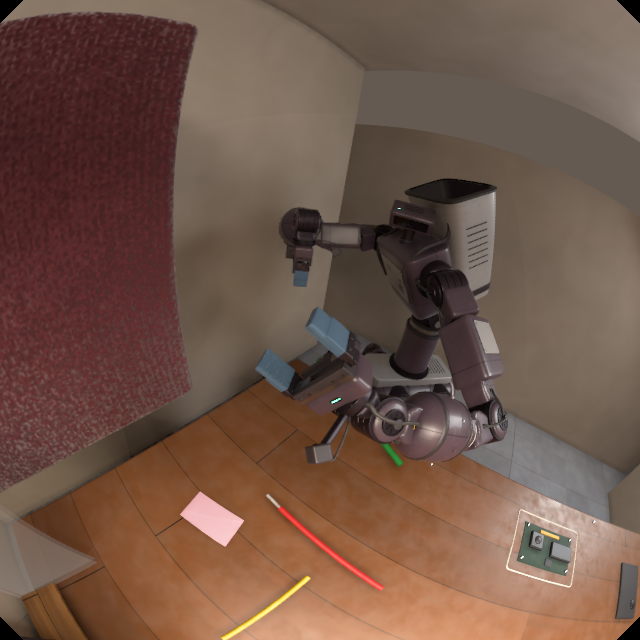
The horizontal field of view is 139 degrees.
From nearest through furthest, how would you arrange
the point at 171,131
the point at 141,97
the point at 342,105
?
the point at 141,97 → the point at 171,131 → the point at 342,105

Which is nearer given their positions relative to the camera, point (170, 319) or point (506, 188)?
point (170, 319)

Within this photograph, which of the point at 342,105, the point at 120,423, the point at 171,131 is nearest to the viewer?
the point at 171,131

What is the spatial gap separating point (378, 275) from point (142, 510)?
211.3 centimetres

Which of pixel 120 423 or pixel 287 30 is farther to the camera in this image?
pixel 287 30

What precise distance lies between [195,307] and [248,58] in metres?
1.139

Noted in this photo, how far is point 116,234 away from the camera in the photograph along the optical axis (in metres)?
0.319

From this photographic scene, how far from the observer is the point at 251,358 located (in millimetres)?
1593

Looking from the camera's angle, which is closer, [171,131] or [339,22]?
[171,131]

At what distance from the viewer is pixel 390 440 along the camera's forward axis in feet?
1.102

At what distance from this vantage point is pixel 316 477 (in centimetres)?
50.2

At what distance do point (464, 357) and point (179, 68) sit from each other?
2.699 feet

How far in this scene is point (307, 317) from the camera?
6.325 ft

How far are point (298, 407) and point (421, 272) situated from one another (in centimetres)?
52.0

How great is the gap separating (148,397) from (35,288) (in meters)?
0.349

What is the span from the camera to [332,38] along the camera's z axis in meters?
0.823

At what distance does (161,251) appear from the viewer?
0.403 m

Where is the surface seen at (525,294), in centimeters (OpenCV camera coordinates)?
(142.8, -17.7, 143.3)

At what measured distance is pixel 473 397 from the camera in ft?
1.717

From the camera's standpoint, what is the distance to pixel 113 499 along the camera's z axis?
33.1 centimetres

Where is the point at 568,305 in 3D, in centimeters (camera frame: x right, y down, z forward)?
(170.9, -10.0, 123.3)

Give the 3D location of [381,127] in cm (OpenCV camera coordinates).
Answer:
(48.0, -150.4, 163.3)

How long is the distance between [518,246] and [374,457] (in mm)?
1667
